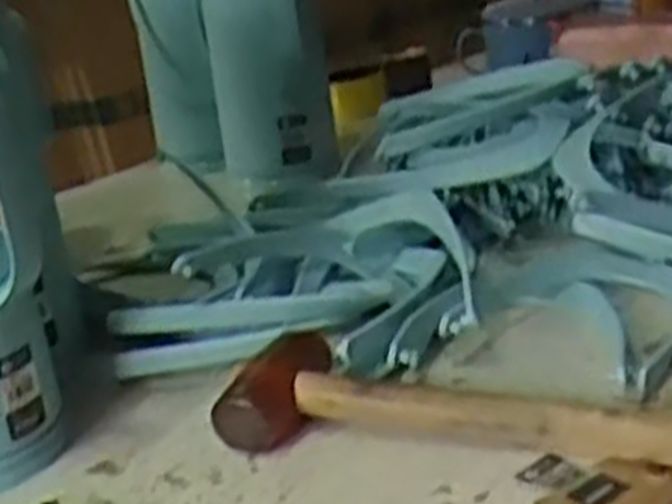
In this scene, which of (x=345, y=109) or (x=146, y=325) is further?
(x=345, y=109)

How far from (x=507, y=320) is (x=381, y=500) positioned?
0.287m

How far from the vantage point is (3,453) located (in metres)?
0.755

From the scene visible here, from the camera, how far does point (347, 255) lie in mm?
970

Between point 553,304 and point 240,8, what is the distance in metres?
0.610

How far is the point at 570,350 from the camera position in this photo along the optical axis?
0.833m

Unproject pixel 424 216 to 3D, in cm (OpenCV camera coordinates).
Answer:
(7.1, -2.9, 96.6)

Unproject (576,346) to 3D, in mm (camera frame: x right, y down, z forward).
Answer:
(168, 66, 839)

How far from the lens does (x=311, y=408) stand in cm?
77.1

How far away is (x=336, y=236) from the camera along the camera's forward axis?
1.009 m

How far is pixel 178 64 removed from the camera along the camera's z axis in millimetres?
1493

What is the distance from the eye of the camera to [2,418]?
2.460 ft

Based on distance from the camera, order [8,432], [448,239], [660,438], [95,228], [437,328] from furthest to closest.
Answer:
[95,228] > [448,239] > [437,328] > [8,432] > [660,438]

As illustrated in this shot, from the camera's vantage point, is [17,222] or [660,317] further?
[660,317]

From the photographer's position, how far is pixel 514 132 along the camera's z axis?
122.2cm

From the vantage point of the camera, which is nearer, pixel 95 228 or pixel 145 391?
pixel 145 391

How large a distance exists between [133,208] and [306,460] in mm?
661

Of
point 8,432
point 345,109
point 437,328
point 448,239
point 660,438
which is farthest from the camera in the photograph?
point 345,109

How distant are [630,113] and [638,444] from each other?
1.508 ft

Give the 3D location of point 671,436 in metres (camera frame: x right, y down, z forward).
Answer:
(0.185, 0.102, 0.670)

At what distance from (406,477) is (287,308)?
202 mm

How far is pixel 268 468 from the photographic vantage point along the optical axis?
736 mm

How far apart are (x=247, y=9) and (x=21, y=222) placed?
0.715 metres
